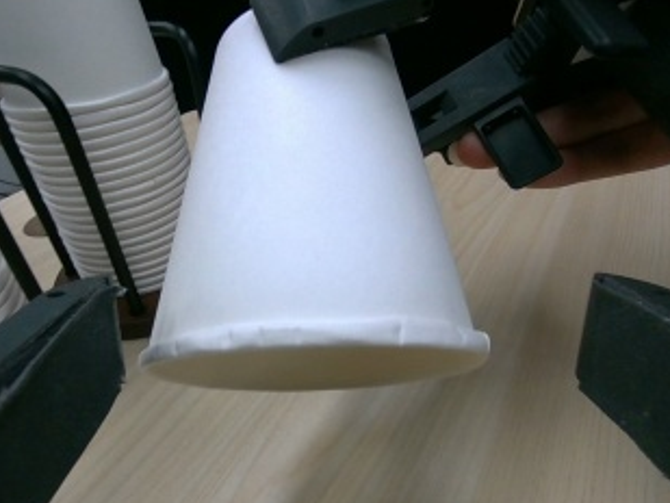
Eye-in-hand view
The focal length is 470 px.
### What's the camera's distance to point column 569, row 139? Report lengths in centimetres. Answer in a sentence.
The photo places point column 569, row 139 at a depth of 17.2 cm.

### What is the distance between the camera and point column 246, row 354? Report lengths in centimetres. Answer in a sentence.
Point column 246, row 354 lies at roughly 8.1 cm from the camera.

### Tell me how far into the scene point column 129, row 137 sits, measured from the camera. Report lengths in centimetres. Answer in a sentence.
The depth of point column 129, row 137 is 20.0 cm.

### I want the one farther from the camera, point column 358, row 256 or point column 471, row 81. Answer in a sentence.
Of point column 358, row 256 and point column 471, row 81, the one with the larger depth is point column 471, row 81.

